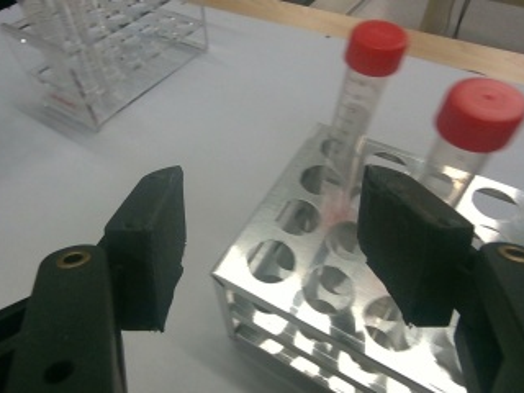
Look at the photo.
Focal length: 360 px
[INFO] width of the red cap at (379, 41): 19 mm.
